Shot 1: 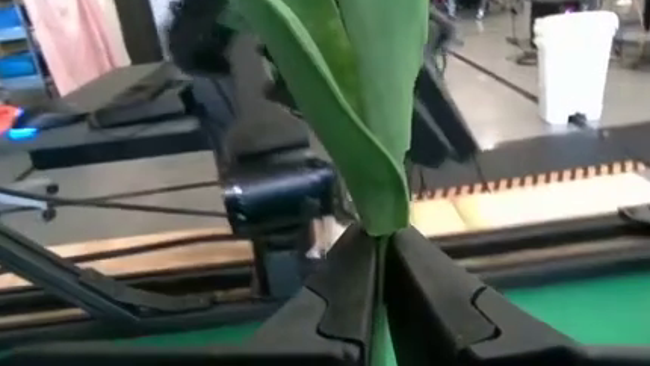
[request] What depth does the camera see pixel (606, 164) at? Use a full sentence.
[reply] Seen from the camera, pixel (606, 164) lies at a depth of 8.7 feet.
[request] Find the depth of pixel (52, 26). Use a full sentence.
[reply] The distance between the lens and pixel (52, 26) is 11.4 feet.
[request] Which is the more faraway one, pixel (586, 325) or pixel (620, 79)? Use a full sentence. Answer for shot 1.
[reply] Ranking pixel (586, 325) and pixel (620, 79) by depth, the farther comes out as pixel (620, 79).
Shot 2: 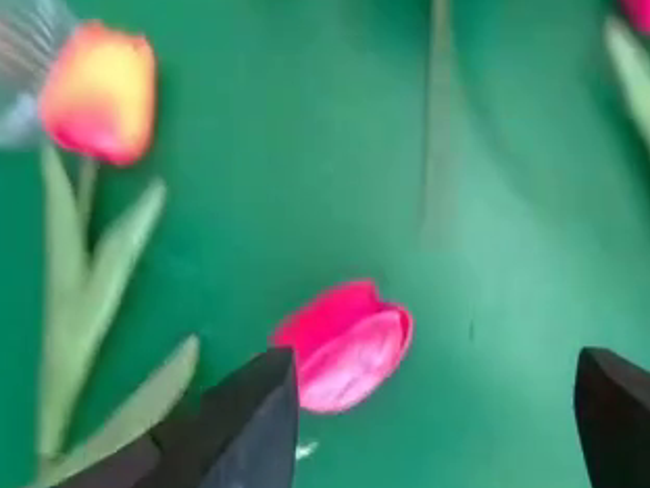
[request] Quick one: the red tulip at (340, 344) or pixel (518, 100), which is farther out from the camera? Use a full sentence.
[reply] Of pixel (518, 100) and the red tulip at (340, 344), the camera is farther from pixel (518, 100).
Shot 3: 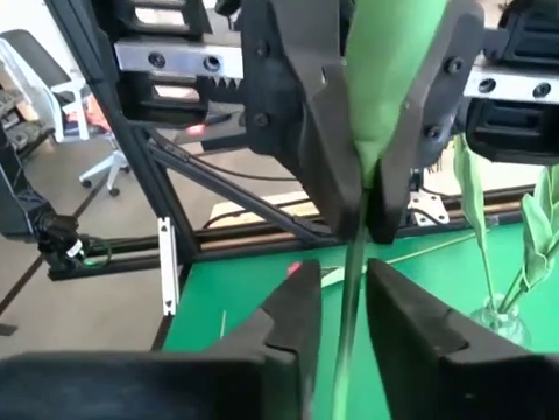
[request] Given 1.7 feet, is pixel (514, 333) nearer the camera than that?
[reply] yes
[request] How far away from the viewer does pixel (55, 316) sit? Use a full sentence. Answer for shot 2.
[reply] In camera coordinates, pixel (55, 316) has a depth of 0.9 feet.
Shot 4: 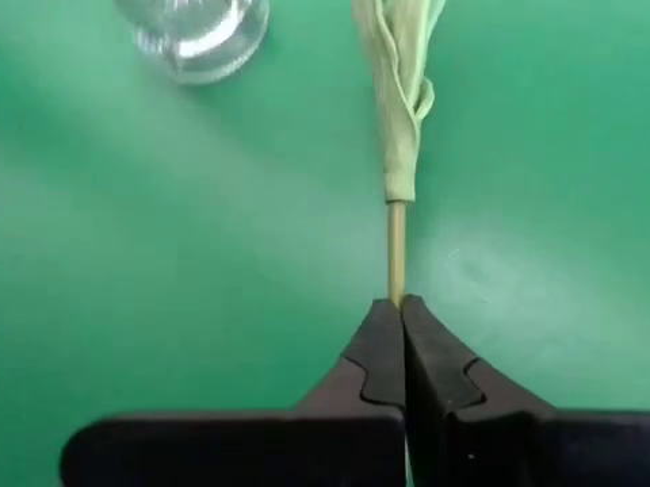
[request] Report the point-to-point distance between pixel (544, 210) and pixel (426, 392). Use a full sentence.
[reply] The estimated distance from pixel (426, 392) to pixel (544, 210) is 0.4 feet.
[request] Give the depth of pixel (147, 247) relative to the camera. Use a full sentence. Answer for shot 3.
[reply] The distance from the camera to pixel (147, 247) comes out to 2.4 feet.
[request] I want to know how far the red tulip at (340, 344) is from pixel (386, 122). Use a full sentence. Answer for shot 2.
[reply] The distance from the red tulip at (340, 344) to pixel (386, 122) is 0.3 feet.
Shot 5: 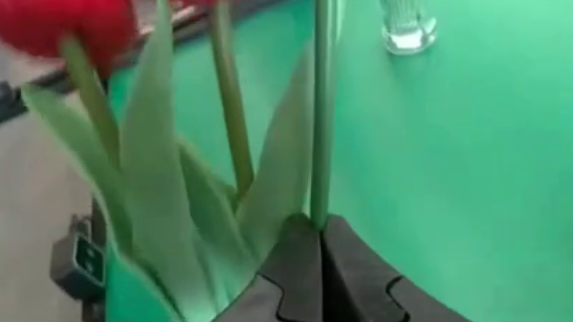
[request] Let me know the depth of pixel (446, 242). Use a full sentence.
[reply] The camera is separated from pixel (446, 242) by 1.2 feet.
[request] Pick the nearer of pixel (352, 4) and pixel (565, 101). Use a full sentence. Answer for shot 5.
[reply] Depth-wise, of pixel (352, 4) and pixel (565, 101), the nearer is pixel (565, 101).
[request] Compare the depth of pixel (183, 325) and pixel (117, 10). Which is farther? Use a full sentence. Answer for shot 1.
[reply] Seen from the camera, of pixel (183, 325) and pixel (117, 10) the further one is pixel (117, 10).
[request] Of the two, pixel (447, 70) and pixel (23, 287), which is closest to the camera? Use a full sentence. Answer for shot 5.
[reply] Pixel (447, 70) and pixel (23, 287) differ in depth, and the closer of them is pixel (447, 70).
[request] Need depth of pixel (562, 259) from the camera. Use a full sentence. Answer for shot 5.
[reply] Looking through the camera, pixel (562, 259) is about 1.1 feet away.
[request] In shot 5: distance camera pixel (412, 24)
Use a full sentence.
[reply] The depth of pixel (412, 24) is 1.7 feet.
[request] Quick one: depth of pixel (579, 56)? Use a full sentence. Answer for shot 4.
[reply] In camera coordinates, pixel (579, 56) has a depth of 0.6 feet.
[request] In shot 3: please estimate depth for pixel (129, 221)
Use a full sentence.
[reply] Pixel (129, 221) sits 8.4 feet from the camera.
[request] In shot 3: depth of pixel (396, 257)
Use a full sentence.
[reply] From where the picture was taken, pixel (396, 257) is about 1.9 feet away.
